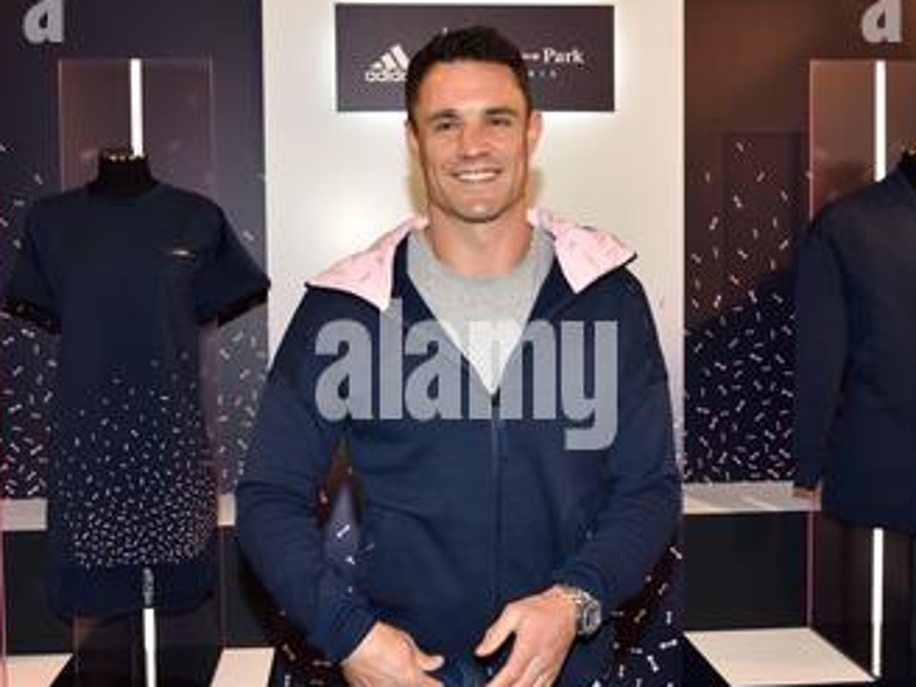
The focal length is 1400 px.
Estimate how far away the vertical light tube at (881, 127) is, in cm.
380.3
